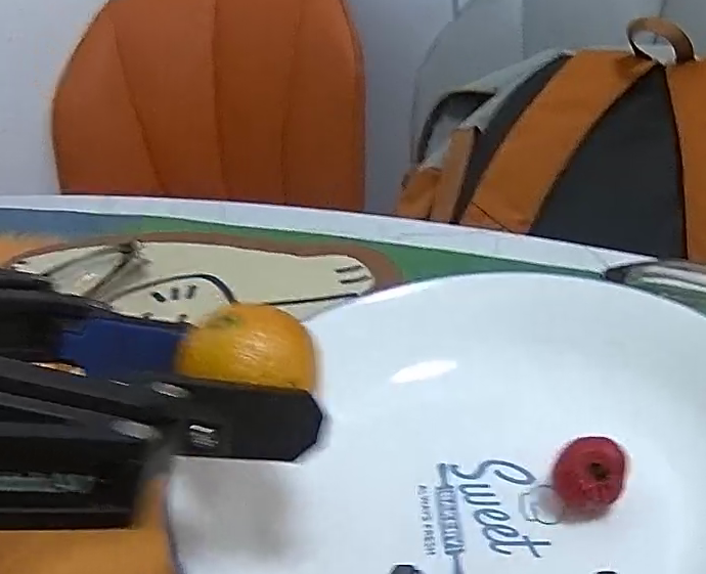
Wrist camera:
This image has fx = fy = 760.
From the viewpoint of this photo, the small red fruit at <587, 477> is 22.6 centimetres away.
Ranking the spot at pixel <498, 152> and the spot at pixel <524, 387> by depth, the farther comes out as the spot at pixel <498, 152>.
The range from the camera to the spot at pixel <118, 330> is 20.3 centimetres.
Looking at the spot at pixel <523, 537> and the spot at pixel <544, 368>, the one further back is the spot at pixel <544, 368>.
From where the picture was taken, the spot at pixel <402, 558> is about 22.9 centimetres away.
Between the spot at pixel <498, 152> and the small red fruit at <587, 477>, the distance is 48.4 centimetres.
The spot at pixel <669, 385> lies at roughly 26.0 centimetres from the camera.
